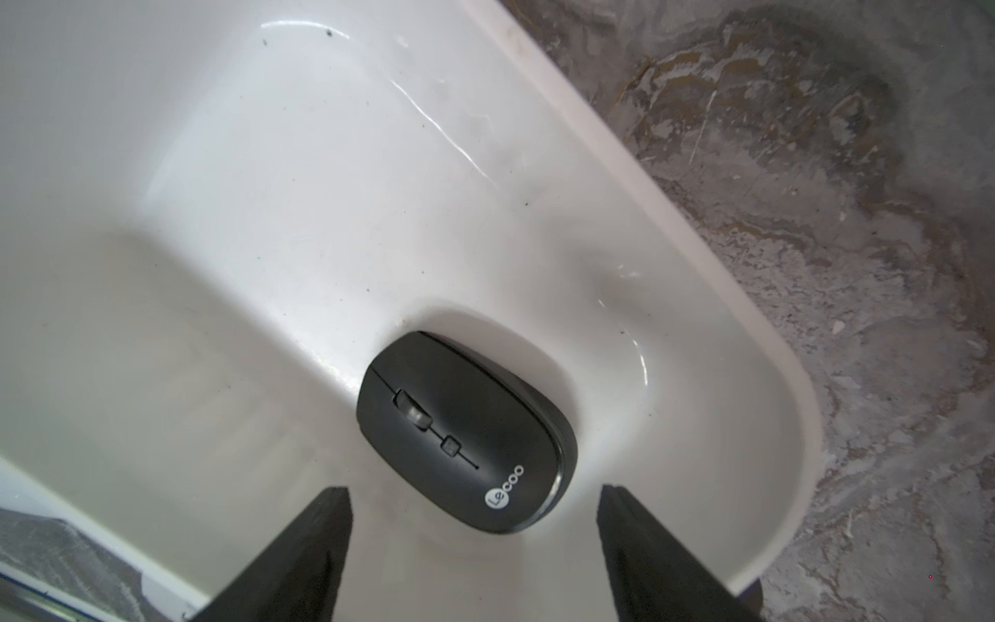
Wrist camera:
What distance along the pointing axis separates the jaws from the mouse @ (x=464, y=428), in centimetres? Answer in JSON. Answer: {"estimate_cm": 4.0}
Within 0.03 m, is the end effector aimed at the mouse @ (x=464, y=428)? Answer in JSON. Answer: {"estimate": true}
